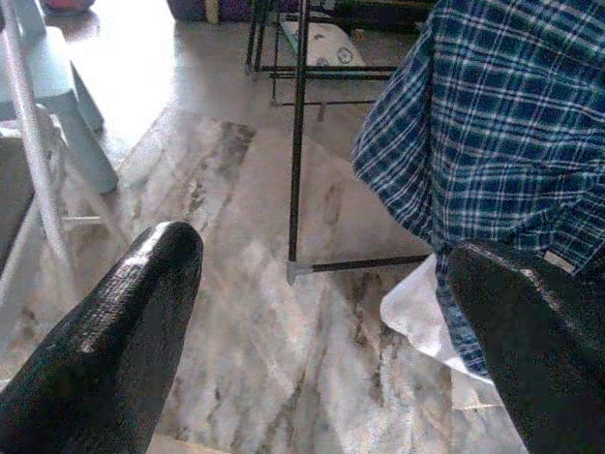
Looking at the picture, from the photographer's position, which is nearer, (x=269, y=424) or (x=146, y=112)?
(x=269, y=424)

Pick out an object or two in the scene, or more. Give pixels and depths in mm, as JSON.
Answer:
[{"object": "plaid shirt", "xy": [495, 111], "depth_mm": 286}]

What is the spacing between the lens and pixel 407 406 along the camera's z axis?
77.2 cm

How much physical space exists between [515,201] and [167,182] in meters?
0.877

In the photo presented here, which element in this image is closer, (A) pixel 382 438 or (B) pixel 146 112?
(A) pixel 382 438

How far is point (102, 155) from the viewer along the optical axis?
906 millimetres

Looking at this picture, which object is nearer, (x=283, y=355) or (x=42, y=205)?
(x=42, y=205)

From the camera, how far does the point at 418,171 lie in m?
0.398

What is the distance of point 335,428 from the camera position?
733 millimetres

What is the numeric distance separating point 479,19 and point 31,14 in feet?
3.178

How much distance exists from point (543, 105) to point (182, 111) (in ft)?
3.553

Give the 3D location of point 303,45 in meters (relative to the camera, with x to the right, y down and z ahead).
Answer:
(0.002, -0.294, 0.639)

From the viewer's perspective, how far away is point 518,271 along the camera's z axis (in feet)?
0.251

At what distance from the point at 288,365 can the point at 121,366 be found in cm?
77.1

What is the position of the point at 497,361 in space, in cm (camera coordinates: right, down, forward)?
(4.1, 2.8, 8.2)

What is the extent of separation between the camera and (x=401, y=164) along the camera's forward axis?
40.8cm

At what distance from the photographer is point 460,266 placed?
0.097 metres

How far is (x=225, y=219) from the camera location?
0.974m
